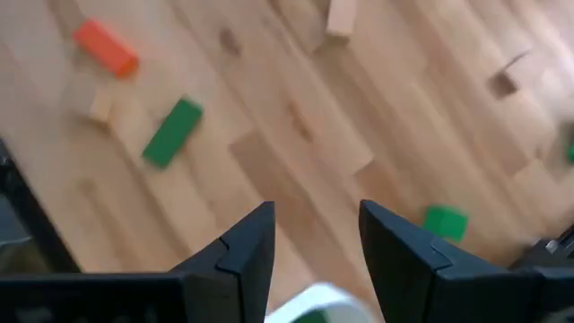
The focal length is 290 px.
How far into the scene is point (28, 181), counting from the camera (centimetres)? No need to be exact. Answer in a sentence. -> Relative to the camera, point (28, 181) sits at a depth of 29 centimetres.
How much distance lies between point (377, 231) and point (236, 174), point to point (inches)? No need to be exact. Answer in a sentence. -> Measured in 3D, the distance from point (377, 231) to point (236, 174) is 10 inches.
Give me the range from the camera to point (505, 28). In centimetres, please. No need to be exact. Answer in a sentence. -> Point (505, 28) has a depth from the camera of 38 centimetres.
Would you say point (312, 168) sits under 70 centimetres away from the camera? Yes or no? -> yes
